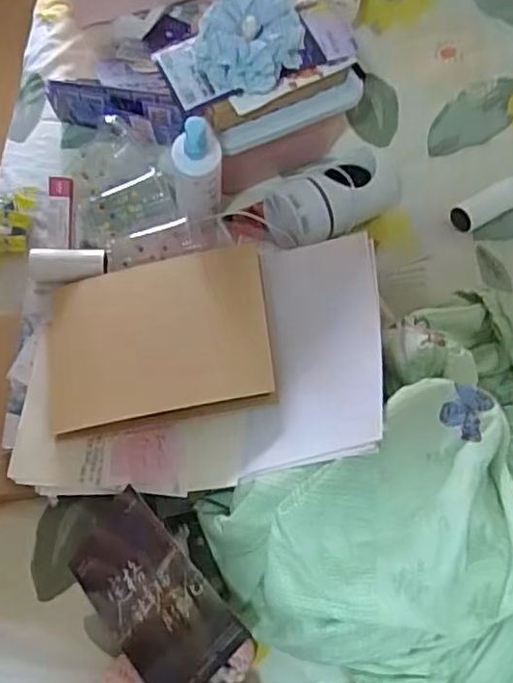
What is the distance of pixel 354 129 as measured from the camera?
98.6 cm

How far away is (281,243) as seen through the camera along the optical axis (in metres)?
0.828

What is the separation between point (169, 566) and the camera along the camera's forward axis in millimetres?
652

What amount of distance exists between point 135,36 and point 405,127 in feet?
1.581

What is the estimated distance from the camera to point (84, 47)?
3.416 ft

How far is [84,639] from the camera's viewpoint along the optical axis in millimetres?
688

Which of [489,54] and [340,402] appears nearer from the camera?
[340,402]

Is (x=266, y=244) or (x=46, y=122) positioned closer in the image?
(x=266, y=244)

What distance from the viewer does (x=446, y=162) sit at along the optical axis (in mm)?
981

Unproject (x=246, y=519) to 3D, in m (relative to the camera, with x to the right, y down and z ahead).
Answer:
(-0.013, 0.185, 0.643)

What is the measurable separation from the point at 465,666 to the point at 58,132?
35.47 inches

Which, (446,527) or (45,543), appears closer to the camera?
(446,527)

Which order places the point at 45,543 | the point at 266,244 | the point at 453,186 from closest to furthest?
the point at 45,543, the point at 266,244, the point at 453,186

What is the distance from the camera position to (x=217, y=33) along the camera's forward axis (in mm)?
793

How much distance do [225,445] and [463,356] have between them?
278 mm

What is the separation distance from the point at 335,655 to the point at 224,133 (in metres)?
0.639

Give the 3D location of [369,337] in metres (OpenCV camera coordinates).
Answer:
(0.118, -0.004, 0.685)

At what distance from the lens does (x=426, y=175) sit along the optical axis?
97.6 cm

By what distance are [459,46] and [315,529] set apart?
834 millimetres

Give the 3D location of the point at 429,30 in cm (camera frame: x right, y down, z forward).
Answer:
(27.4, -50.4, 106.3)

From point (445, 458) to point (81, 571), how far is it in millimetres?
424

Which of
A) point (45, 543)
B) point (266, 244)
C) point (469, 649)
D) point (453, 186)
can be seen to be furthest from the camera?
point (453, 186)

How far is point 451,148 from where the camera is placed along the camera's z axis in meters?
0.984
